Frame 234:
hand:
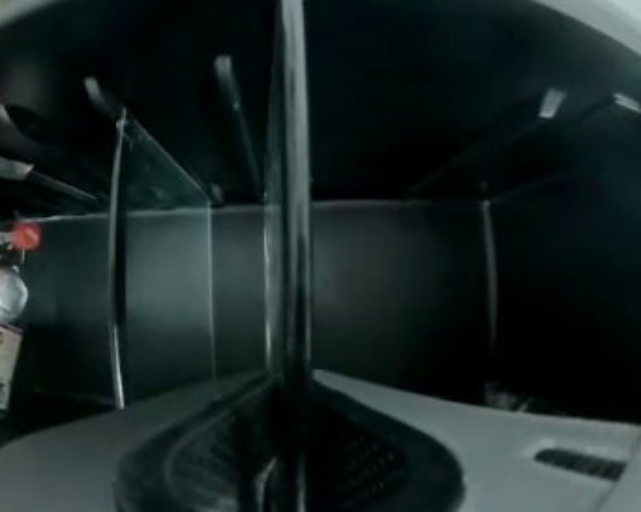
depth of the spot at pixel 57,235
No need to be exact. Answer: 31 centimeters
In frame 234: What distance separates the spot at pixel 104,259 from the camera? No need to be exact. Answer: 33 centimeters
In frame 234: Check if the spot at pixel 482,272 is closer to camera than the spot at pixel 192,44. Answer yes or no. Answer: no
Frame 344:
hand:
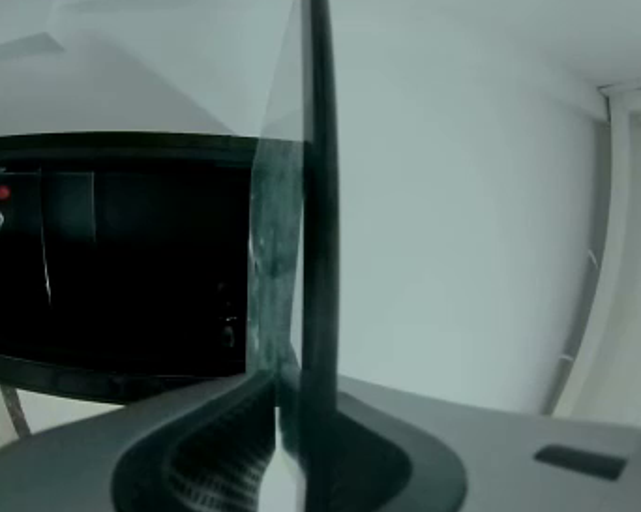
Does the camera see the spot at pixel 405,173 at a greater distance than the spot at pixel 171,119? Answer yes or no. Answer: yes
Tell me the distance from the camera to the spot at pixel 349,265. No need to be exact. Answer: 88 centimeters
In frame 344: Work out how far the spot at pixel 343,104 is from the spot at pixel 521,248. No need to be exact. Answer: 96 centimeters
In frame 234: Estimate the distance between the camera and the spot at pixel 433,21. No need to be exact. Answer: 10 centimeters
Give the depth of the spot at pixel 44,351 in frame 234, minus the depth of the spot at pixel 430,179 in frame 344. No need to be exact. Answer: -59 centimeters
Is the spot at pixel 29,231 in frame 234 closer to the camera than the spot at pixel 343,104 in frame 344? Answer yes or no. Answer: yes
